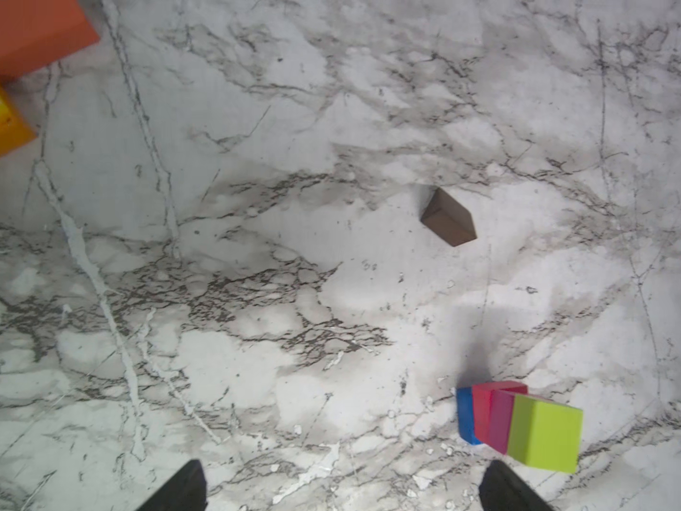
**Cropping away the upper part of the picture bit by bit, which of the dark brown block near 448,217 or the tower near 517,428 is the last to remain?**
the tower

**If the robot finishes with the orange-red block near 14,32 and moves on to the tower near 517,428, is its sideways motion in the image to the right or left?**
right

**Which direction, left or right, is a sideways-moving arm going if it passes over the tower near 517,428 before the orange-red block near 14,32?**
left

